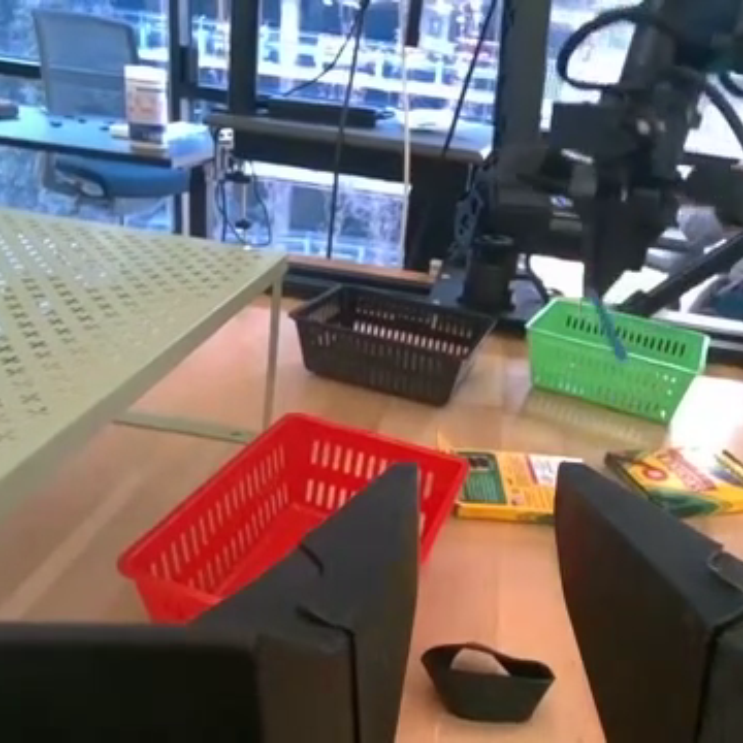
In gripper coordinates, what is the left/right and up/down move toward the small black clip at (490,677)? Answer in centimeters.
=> Move the gripper 1.8 cm right and 16.2 cm down.
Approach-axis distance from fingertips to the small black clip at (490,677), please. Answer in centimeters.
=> It's 12.7 cm.
